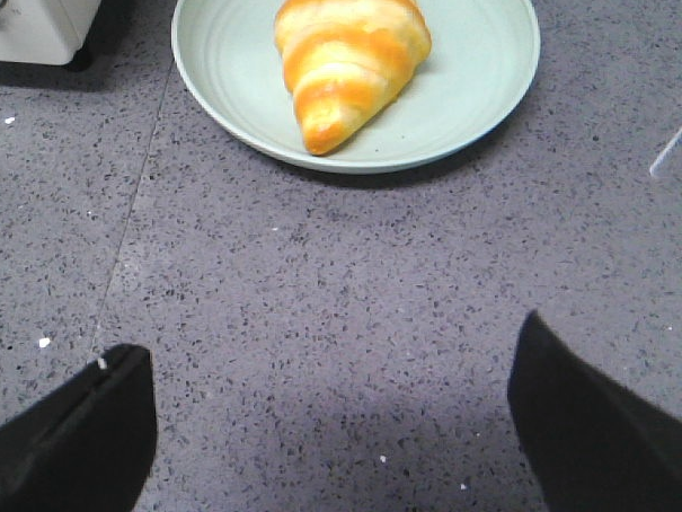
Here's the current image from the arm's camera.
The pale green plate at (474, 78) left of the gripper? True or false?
False.
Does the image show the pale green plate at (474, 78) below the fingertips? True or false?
False.
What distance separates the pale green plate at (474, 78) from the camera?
30.8 cm.
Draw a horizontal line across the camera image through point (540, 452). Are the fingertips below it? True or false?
False.
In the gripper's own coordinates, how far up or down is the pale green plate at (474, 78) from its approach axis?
4.0 cm up.
